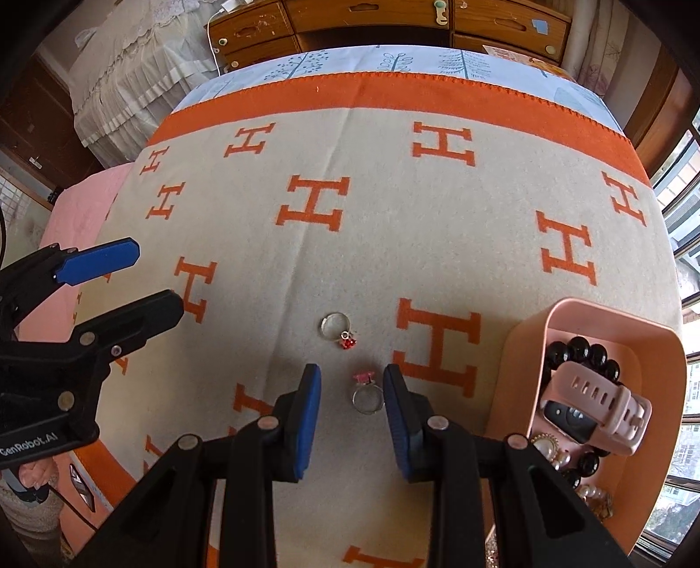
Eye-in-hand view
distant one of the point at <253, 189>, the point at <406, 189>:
point at <253, 189>
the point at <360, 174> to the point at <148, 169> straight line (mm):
295
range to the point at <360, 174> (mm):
175
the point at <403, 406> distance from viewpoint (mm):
84
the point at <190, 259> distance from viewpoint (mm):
184
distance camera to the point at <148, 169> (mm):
259
